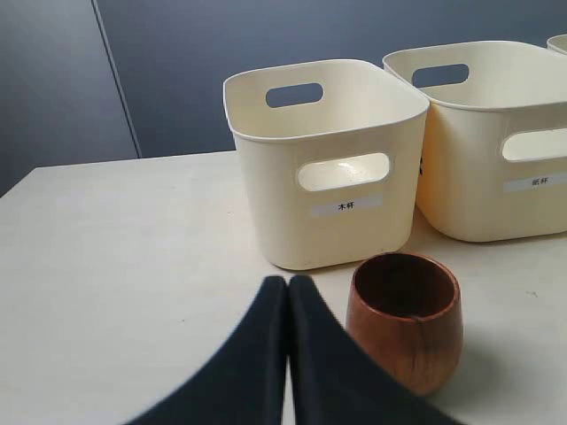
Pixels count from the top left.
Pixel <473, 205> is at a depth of 16.9 inches.
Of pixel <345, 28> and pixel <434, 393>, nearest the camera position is pixel <434, 393>.
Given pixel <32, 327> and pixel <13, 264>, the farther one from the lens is pixel <13, 264>.
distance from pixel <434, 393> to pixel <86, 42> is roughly 37.4 inches
